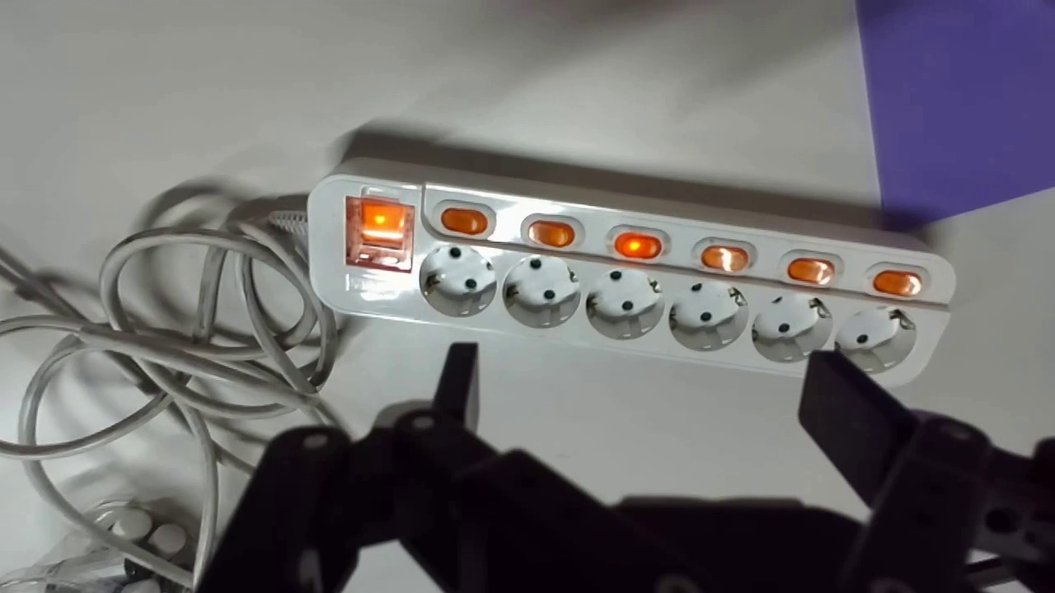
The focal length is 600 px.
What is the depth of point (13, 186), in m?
0.33
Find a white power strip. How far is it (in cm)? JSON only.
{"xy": [664, 278], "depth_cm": 29.7}
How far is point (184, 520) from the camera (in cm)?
43.3
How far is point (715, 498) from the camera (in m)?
0.39
